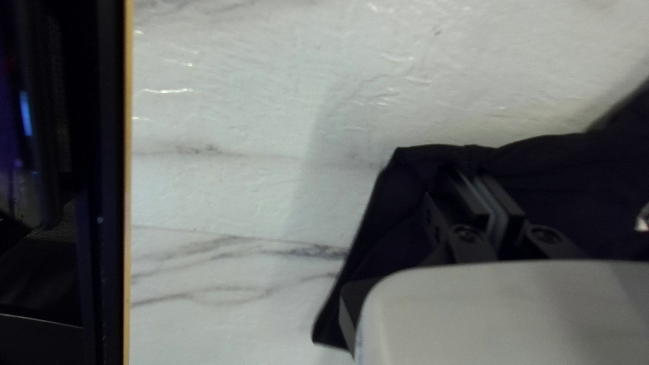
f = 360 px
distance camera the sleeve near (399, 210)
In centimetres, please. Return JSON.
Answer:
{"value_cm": 17.9}
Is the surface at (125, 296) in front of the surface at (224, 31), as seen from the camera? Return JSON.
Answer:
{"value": false}
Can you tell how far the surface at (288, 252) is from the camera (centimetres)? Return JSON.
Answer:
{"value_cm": 19.8}
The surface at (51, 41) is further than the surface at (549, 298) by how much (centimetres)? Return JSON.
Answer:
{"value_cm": 6.0}
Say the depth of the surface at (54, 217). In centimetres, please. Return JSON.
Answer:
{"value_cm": 15.2}
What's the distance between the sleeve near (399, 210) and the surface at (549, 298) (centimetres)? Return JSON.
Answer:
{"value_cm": 11.0}
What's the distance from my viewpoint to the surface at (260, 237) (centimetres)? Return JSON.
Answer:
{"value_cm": 18.9}
